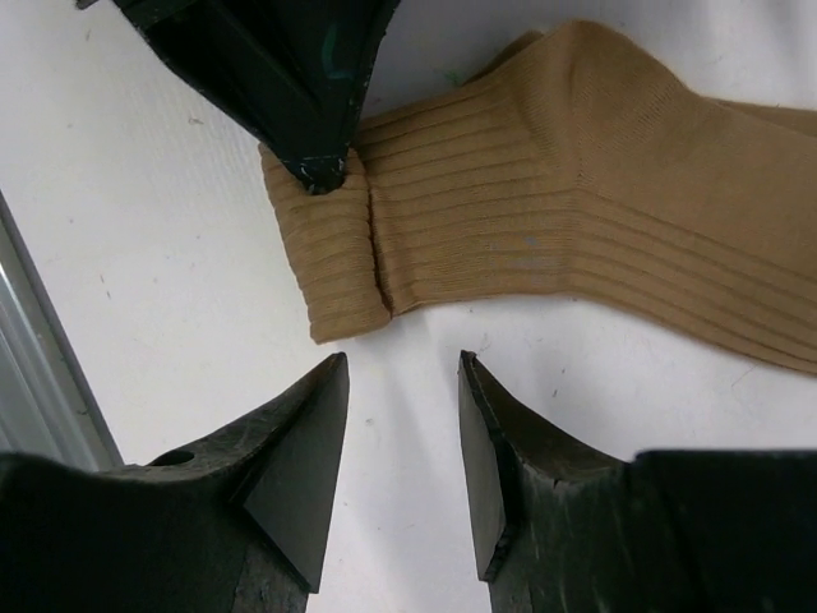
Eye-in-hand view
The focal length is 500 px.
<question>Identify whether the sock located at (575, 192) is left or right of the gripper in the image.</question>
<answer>Hmm, right.</answer>
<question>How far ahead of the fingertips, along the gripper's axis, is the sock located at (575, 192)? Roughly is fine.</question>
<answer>Around 7cm to go.</answer>
